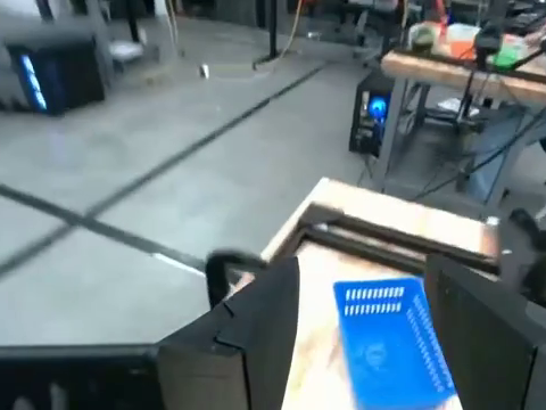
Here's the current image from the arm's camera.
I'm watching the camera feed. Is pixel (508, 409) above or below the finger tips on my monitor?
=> Below.
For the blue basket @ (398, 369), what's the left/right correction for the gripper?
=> 7.2 cm to the right.
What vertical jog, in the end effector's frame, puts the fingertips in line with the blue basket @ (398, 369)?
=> 26.5 cm down.
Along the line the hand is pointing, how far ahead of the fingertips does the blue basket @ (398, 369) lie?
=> About 24.1 cm.
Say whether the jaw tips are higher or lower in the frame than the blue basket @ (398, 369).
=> Higher.
